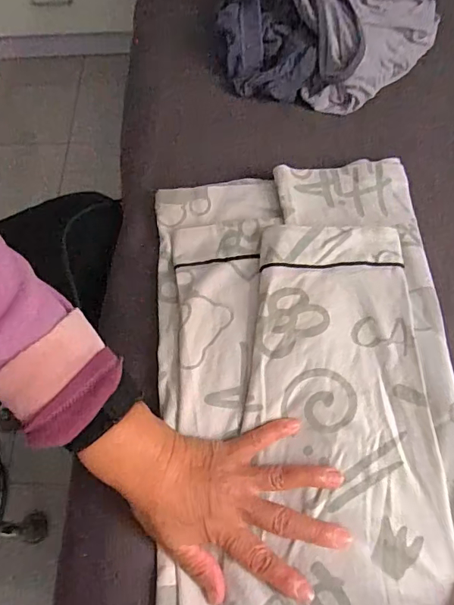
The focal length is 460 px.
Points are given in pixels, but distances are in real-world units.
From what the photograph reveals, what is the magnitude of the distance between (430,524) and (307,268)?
23.0 cm

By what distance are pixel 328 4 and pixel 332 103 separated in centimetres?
9.4

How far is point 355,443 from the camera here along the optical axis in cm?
37.5

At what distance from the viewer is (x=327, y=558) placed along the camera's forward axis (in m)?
0.343

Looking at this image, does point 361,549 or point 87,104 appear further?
point 87,104

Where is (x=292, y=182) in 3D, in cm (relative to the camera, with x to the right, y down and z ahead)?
(6.5, -11.8, 46.8)

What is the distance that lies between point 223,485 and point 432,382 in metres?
0.192

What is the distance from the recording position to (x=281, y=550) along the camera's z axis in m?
0.355

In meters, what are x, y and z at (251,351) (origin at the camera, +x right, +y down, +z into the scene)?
(0.021, 0.044, 0.409)

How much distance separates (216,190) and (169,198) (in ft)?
0.158

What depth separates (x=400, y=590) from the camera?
0.332 metres

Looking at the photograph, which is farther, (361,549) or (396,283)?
(396,283)

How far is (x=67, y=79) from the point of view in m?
1.346

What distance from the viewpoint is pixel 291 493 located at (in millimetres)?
364

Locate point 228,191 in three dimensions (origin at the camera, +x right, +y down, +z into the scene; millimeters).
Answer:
(1, -111, 473)

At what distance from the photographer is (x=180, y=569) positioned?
349 mm

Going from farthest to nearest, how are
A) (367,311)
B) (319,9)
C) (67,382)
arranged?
(319,9)
(367,311)
(67,382)

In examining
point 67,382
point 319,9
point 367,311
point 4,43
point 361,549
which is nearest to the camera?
point 67,382

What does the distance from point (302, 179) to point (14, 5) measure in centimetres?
108.7

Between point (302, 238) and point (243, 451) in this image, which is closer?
point (243, 451)

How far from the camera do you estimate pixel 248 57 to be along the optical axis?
0.540 m

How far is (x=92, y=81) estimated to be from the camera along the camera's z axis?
1.352 metres

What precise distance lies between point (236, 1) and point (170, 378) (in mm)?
440
